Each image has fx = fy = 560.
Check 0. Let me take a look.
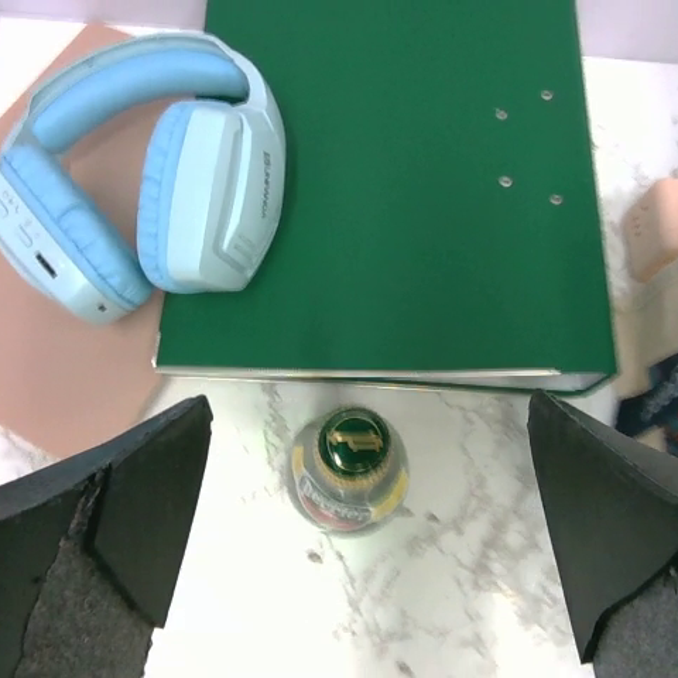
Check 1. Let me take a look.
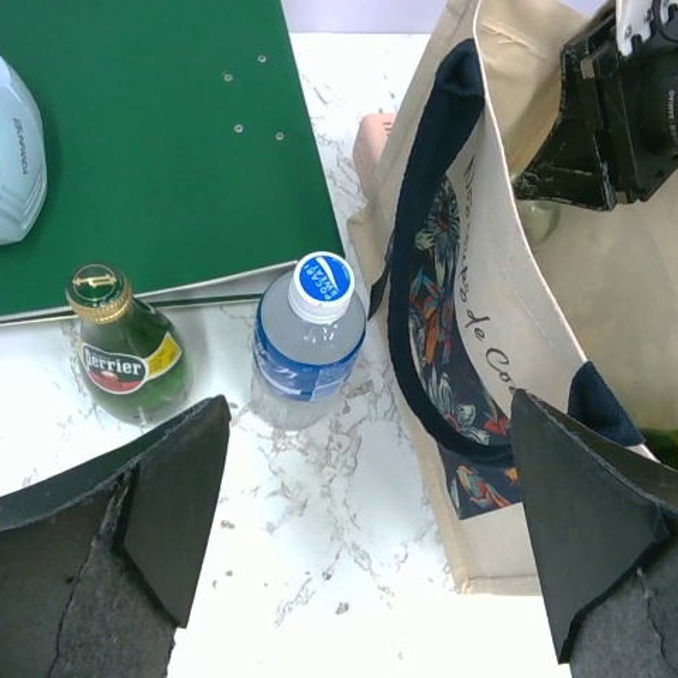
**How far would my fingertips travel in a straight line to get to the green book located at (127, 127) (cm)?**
40.6 cm

